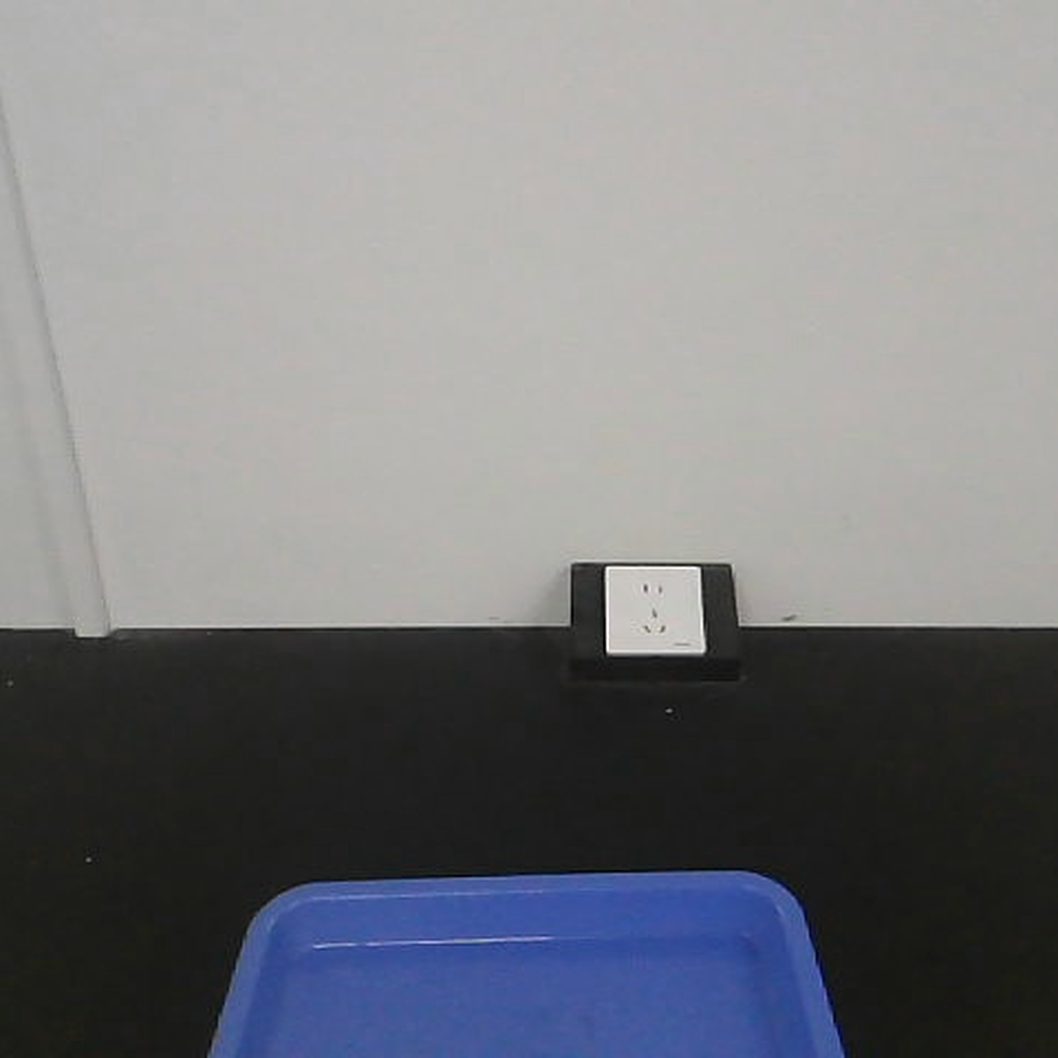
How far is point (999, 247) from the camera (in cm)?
87.5
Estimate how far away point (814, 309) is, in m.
0.887
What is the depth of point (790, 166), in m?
0.844
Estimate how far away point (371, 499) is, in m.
0.957
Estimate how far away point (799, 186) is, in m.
0.849
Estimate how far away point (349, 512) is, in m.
0.960
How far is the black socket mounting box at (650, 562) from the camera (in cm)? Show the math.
Endpoints: (569, 565), (730, 560)
Real size: about 14.5 cm
Apparent size = sqrt((730 - 569)^2 + (565 - 560)^2) = 161 px
Focal length: about 1080 px
Distance = focal length * real size / apparent size = 1080 * 14.5 / 161 = 97.3 cm
